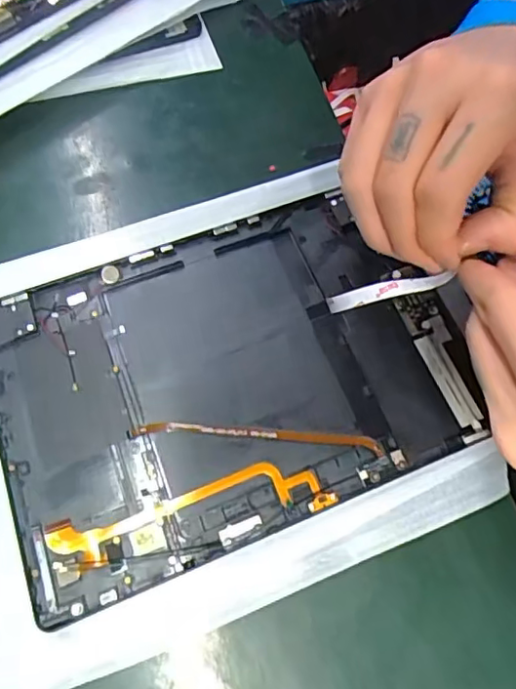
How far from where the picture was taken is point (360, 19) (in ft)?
2.020

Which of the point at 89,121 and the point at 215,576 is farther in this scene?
the point at 89,121

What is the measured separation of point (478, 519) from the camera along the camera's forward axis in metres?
0.293

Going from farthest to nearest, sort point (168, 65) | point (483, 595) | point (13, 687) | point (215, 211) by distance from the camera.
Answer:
point (168, 65), point (215, 211), point (483, 595), point (13, 687)

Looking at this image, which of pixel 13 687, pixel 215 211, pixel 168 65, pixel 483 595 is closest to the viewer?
pixel 13 687

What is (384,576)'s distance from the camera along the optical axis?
0.283 metres

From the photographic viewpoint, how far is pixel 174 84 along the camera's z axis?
353 mm

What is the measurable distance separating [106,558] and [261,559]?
0.069 metres

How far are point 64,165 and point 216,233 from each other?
0.335ft

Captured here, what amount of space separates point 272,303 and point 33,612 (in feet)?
0.585

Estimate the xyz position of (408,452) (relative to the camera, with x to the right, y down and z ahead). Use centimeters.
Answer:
(7.3, 5.1, 29.6)

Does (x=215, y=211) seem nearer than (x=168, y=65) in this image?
Yes

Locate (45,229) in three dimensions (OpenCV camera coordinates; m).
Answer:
(-0.122, -0.066, 0.318)

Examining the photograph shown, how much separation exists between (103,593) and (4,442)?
0.271 feet

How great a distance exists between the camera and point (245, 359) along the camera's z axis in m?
0.305

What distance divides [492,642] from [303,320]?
0.541 ft

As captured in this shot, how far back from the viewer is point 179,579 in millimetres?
271

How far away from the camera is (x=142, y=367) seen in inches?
11.76

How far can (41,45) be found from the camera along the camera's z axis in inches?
12.82

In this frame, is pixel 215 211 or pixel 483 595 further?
pixel 215 211

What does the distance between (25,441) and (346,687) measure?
178 millimetres

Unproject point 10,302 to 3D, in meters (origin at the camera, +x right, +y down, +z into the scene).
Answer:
(-0.131, -0.023, 0.297)

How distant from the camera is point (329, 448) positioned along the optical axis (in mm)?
294
